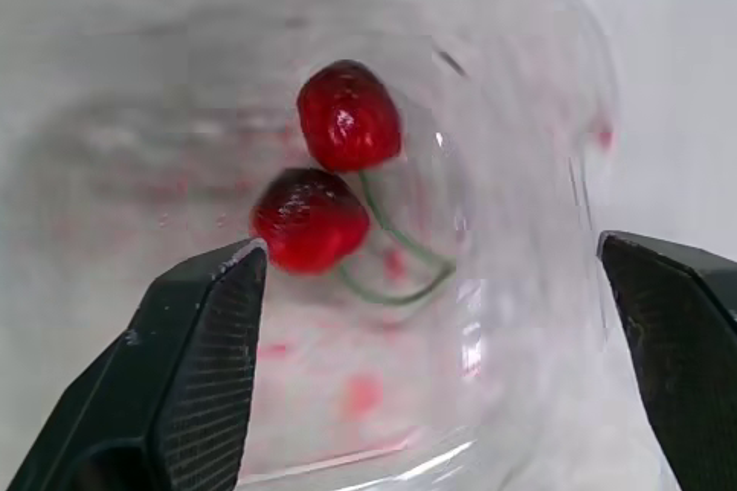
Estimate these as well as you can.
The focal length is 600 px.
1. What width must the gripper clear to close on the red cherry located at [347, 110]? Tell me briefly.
The red cherry located at [347, 110] is roughly 2.5 centimeters across.
